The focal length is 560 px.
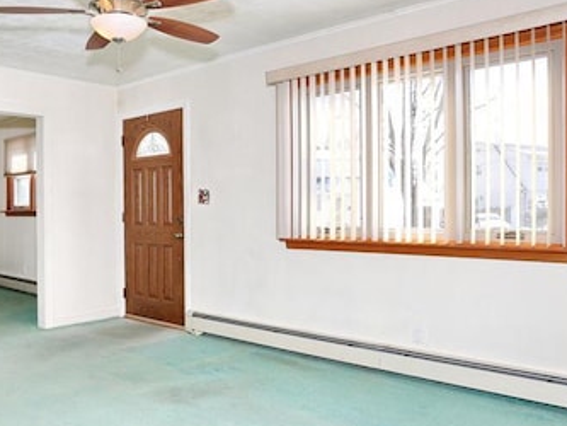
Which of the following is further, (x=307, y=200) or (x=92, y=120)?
(x=92, y=120)

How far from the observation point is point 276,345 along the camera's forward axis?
4.85 metres

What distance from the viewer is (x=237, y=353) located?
4.72 m

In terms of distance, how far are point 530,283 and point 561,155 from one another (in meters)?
0.80

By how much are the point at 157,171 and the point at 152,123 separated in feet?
1.72

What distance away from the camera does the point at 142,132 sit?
235 inches

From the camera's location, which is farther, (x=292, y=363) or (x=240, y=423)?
(x=292, y=363)

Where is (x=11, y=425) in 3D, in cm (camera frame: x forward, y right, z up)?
(299, -156, -121)

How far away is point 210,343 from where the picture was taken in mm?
5051

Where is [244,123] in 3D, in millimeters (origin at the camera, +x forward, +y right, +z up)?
(5094, -376, 817)

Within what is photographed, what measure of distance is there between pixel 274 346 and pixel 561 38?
3081 millimetres

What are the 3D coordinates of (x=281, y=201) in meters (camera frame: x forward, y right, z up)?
(4.80, -0.03, 0.09)

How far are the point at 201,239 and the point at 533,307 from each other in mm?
2957

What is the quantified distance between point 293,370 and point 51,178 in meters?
3.21

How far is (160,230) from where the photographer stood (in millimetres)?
5825

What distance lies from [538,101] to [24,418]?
3.61 meters

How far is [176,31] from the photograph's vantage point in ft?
10.6

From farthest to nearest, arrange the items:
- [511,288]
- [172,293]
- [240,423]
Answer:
[172,293]
[511,288]
[240,423]

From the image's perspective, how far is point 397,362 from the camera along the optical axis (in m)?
4.20

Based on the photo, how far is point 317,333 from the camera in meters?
4.65

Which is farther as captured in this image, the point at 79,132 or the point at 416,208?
the point at 79,132

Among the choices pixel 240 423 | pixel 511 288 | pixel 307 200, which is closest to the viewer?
pixel 240 423

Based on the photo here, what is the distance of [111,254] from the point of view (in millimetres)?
6132
